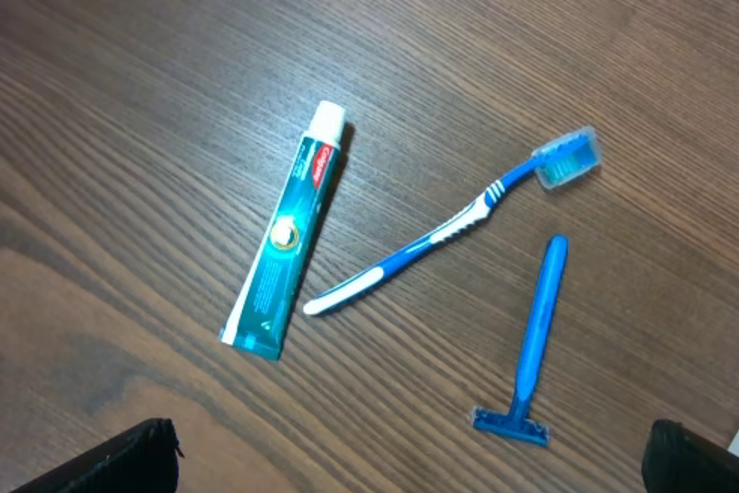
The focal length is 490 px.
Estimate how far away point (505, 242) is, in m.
0.277
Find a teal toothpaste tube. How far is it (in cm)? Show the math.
Location: (254, 331)
Endpoints: (247, 351), (337, 105)
Size in the image = sqrt((337 - 247)**2 + (351 - 105)**2) = 262 px
Physical size ~ 14.4 cm
Distance = focal length * physical size / size in the image = 490 * 14.4 / 262 = 26.9 cm
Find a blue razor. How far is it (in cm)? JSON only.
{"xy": [508, 426], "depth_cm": 26.0}
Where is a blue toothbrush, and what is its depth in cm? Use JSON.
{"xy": [565, 158], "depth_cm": 26.8}
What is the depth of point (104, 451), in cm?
7.6
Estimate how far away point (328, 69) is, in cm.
28.6
